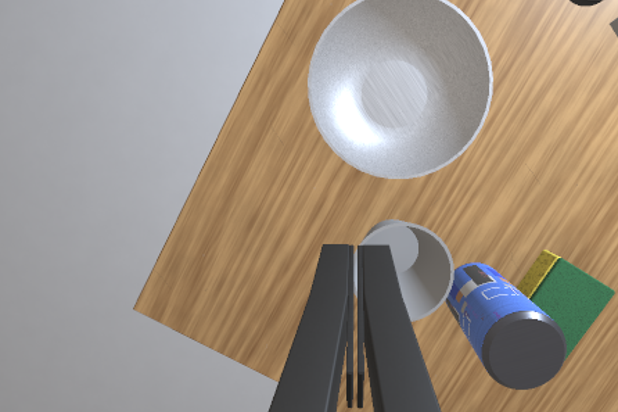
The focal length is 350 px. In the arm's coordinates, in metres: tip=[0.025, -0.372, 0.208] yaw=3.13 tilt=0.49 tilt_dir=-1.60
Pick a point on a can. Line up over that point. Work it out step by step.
Can: at (506, 328)
Where the gripper would land: (353, 184)
Gap right in the picture ≈ 0.117 m
Gap up in the picture ≈ -0.096 m
Picture right, in the arm's axes = (cos(yaw), sin(yaw)) = (cos(3.13), sin(3.13)) = (-1.000, 0.012)
Picture up, in the arm's axes = (-sin(yaw), cos(yaw)) = (-0.012, -1.000)
Move = gap right × picture right + gap up × picture up = 0.117 × (-1.000, 0.012) + (-0.096) × (-0.012, -1.000) = (-0.116, 0.097) m
Goal = tip + move = (0.025, -0.372) + (-0.116, 0.097) = (-0.091, -0.275) m
Length of the move = √((-0.116)² + 0.097²) = 0.151 m
Already lined up (within 0.02 m)? 0.151 ≥ 0.02, so no
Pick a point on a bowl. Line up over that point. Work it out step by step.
Bowl: at (399, 83)
Where the gripper would land: (353, 184)
Gap right in the picture ≈ 0.047 m
Gap up in the picture ≈ 0.106 m
Picture right, in the arm's axes = (cos(yaw), sin(yaw)) = (cos(3.13), sin(3.13)) = (-1.000, 0.012)
Picture up, in the arm's axes = (-sin(yaw), cos(yaw)) = (-0.012, -1.000)
Move = gap right × picture right + gap up × picture up = 0.047 × (-1.000, 0.012) + 0.106 × (-0.012, -1.000) = (-0.048, -0.105) m
Goal = tip + move = (0.025, -0.372) + (-0.048, -0.105) = (-0.023, -0.477) m
Length of the move = √((-0.048)² + (-0.105)²) = 0.115 m
Already lined up (within 0.02 m)? 0.115 ≥ 0.02, so no
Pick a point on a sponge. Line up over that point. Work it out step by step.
Sponge: at (566, 294)
Where the gripper would land: (353, 184)
Gap right in the picture ≈ 0.216 m
Gap up in the picture ≈ -0.107 m
Picture right, in the arm's axes = (cos(yaw), sin(yaw)) = (cos(3.13), sin(3.13)) = (-1.000, 0.012)
Picture up, in the arm's axes = (-sin(yaw), cos(yaw)) = (-0.012, -1.000)
Move = gap right × picture right + gap up × picture up = 0.216 × (-1.000, 0.012) + (-0.107) × (-0.012, -1.000) = (-0.215, 0.110) m
Goal = tip + move = (0.025, -0.372) + (-0.215, 0.110) = (-0.190, -0.262) m
Length of the move = √((-0.215)² + 0.110²) = 0.242 m
Already lined up (within 0.02 m)? 0.242 ≥ 0.02, so no
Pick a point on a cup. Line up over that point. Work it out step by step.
Cup: at (415, 264)
Where the gripper would land: (353, 184)
Gap right in the picture ≈ 0.068 m
Gap up in the picture ≈ -0.085 m
Picture right, in the arm's axes = (cos(yaw), sin(yaw)) = (cos(3.13), sin(3.13)) = (-1.000, 0.012)
Picture up, in the arm's axes = (-sin(yaw), cos(yaw)) = (-0.012, -1.000)
Move = gap right × picture right + gap up × picture up = 0.068 × (-1.000, 0.012) + (-0.085) × (-0.012, -1.000) = (-0.067, 0.086) m
Goal = tip + move = (0.025, -0.372) + (-0.067, 0.086) = (-0.042, -0.286) m
Length of the move = √((-0.067)² + 0.086²) = 0.109 m
Already lined up (within 0.02 m)? 0.109 ≥ 0.02, so no
